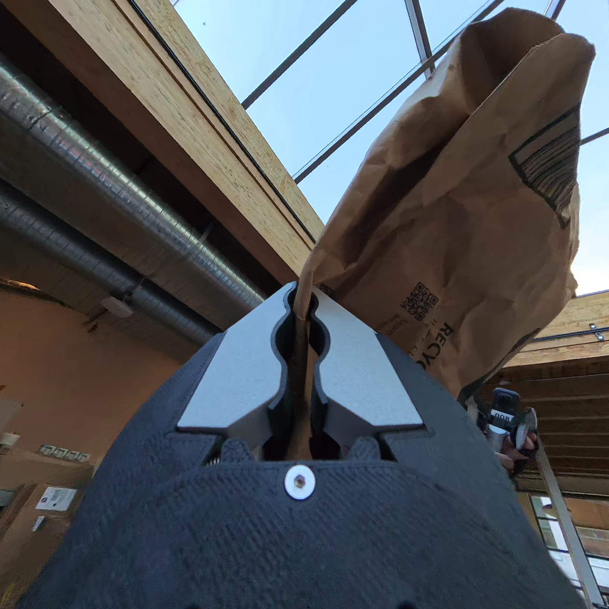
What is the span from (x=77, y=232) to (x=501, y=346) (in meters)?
2.966

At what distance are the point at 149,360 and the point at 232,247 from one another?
10.414 feet

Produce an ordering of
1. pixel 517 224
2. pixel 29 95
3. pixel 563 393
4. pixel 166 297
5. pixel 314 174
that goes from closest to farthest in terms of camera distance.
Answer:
pixel 517 224, pixel 29 95, pixel 166 297, pixel 314 174, pixel 563 393

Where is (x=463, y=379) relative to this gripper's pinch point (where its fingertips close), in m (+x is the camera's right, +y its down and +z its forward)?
(0.108, 0.063, 0.017)

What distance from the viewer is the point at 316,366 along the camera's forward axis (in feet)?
0.268

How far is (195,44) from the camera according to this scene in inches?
80.73

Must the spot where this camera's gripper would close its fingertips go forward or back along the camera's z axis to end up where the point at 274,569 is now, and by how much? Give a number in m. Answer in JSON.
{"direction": "back", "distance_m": 0.113}

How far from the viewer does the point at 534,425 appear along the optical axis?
420mm

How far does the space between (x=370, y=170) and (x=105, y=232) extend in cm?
233.0

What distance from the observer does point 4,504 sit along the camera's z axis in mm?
1460

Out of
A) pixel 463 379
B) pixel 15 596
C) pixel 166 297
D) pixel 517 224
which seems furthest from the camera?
pixel 166 297

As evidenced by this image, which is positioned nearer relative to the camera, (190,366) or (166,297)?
(190,366)

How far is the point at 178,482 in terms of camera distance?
5.0 cm

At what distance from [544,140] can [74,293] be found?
10.917 ft

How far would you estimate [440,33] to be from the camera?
269.1 centimetres

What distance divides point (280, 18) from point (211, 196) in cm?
189.2

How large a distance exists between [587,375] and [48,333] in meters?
7.605

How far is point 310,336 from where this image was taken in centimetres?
11.0

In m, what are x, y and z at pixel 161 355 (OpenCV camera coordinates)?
(-2.581, 0.925, 4.615)

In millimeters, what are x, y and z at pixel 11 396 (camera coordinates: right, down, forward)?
(-3332, 1052, 2906)

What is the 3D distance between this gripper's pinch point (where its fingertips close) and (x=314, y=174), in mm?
3310

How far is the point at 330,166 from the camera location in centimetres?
309.2

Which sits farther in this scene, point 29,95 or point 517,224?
point 29,95

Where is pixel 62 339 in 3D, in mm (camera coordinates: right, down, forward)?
(-3265, 476, 3440)

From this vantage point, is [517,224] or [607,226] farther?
[607,226]

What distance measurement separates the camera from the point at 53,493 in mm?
1517

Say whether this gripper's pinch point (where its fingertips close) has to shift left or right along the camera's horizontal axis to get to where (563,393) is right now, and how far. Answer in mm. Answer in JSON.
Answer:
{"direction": "right", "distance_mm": 3938}
